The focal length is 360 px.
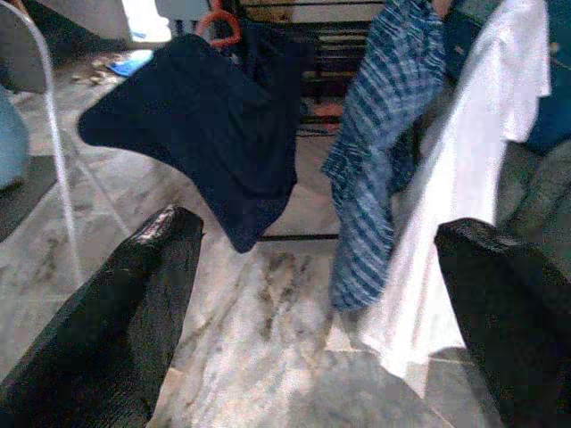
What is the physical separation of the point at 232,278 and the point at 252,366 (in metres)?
0.281

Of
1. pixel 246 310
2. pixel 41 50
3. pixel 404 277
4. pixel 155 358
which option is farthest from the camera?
pixel 246 310

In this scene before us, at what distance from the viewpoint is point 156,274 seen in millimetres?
69

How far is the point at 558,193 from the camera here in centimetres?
69.3

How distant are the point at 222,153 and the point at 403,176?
0.838 ft

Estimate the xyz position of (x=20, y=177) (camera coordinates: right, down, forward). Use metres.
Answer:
(-0.575, -0.070, 0.776)

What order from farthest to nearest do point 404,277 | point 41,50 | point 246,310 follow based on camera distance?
point 246,310
point 41,50
point 404,277

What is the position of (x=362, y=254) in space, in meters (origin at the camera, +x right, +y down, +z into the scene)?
(0.108, 0.063, 0.510)

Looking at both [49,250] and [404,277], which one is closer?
[404,277]

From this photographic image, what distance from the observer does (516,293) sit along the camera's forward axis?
2.67 inches

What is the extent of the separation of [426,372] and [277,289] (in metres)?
0.437

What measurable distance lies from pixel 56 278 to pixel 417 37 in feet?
3.811

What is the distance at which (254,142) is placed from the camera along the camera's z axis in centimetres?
51.5

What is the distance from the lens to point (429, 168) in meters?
0.450

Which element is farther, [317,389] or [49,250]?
[49,250]

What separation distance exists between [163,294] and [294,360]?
0.896 m

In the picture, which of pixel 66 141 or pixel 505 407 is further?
pixel 66 141

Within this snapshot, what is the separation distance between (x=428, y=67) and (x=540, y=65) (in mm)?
158

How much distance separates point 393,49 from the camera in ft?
1.304

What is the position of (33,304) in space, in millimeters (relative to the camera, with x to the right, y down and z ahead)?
(-719, 268, 1023)

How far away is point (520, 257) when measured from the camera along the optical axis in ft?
0.233

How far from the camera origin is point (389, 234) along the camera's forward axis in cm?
50.1

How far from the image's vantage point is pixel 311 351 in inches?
35.87
